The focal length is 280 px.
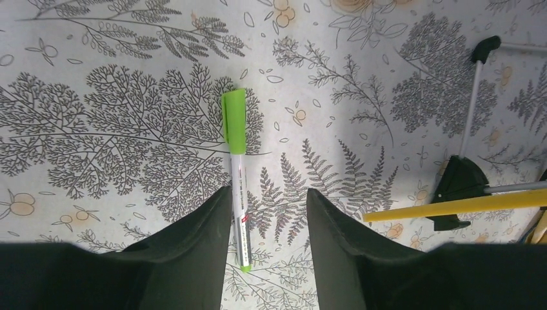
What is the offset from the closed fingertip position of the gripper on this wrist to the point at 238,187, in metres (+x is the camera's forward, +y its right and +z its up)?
(0.046, -0.023, -0.002)

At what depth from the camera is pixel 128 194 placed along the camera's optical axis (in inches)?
6.98

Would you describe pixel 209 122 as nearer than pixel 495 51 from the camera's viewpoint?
Yes

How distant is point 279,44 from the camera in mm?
175

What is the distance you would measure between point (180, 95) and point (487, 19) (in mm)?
244

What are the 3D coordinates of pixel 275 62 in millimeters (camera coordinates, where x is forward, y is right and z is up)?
(178, 0, 61)

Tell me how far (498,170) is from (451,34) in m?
0.17

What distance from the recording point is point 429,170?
0.26 meters

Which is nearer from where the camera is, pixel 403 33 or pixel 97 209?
pixel 97 209

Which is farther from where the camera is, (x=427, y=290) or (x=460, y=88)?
(x=460, y=88)

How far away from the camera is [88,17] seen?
5.54 inches

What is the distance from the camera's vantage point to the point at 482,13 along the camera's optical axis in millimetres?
216

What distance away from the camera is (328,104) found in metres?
0.20

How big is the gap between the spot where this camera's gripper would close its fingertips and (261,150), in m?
0.05

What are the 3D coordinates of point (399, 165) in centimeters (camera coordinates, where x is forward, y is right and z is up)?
(24.2, 10.9, -0.6)

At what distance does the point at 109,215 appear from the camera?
7.01 inches

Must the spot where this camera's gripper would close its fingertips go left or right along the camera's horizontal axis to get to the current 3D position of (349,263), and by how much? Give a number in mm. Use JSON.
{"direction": "right", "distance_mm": 20}

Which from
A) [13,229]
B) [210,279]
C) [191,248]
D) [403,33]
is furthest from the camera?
[403,33]

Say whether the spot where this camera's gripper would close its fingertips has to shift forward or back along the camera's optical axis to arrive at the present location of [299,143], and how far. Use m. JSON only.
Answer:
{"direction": "forward", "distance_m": 0.055}

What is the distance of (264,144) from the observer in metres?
0.20

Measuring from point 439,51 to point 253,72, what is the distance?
0.493 feet

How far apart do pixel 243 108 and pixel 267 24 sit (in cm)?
5.3

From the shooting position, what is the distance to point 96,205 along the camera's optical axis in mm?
173

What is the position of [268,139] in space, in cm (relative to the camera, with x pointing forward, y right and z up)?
(19.5, -0.4, 1.3)

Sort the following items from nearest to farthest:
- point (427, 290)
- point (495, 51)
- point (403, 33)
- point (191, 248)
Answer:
point (427, 290) → point (191, 248) → point (403, 33) → point (495, 51)

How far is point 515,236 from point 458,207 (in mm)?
312

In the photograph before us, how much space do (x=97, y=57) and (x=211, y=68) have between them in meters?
0.06
